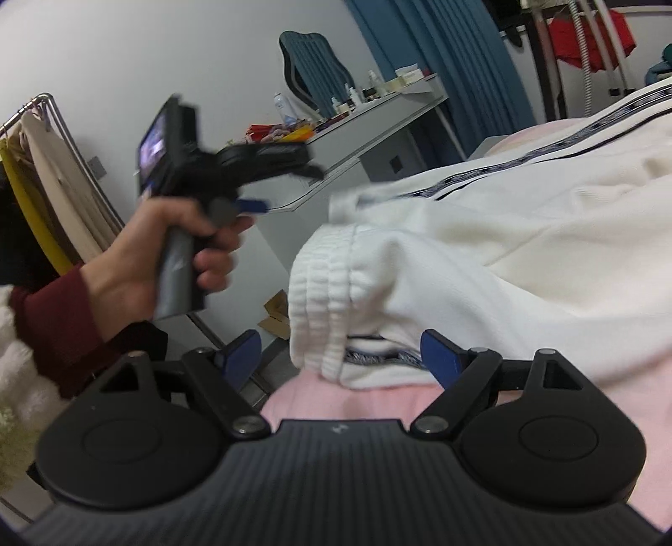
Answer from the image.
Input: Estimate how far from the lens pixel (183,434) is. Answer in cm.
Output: It's roughly 4.9 centimeters from the lens.
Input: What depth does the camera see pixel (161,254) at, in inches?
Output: Estimated at 9.0 inches.
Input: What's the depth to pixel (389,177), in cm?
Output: 206.7 centimeters, roughly.
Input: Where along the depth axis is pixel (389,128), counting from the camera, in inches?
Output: That's 57.0 inches.
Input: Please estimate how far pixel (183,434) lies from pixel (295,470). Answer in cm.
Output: It's about 2.4 centimeters.
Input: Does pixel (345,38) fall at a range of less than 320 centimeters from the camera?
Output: yep
